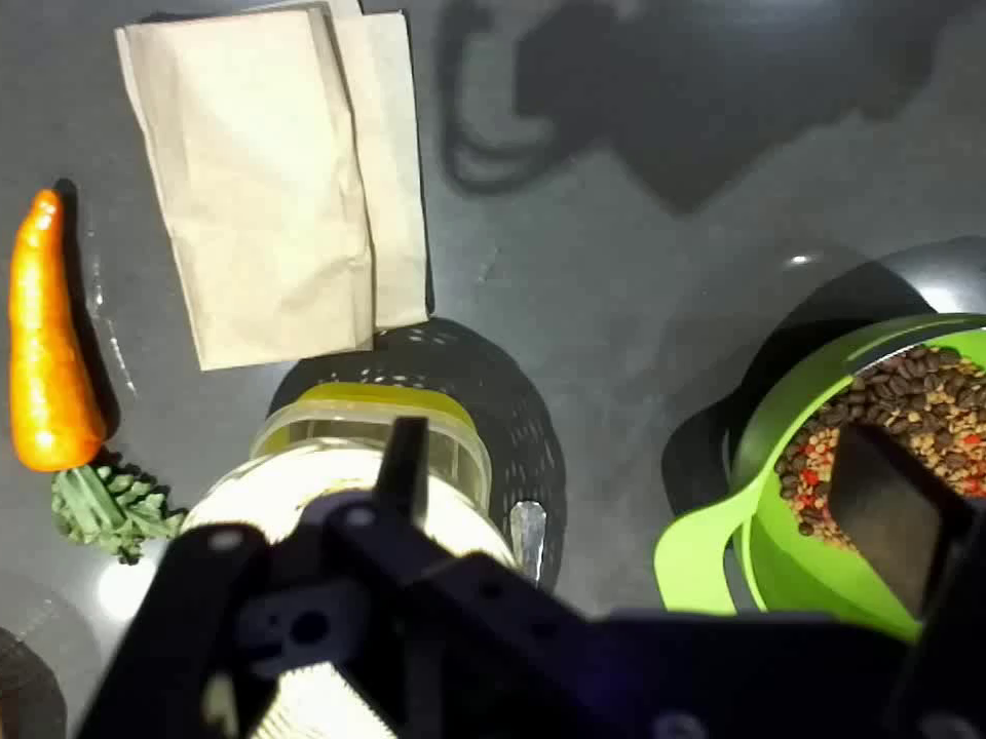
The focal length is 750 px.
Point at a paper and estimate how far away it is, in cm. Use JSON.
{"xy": [277, 129], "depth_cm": 36.0}
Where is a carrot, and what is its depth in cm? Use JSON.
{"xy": [59, 427], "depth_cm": 37.3}
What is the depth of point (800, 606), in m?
0.387
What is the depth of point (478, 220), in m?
0.378
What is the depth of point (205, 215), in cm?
37.1
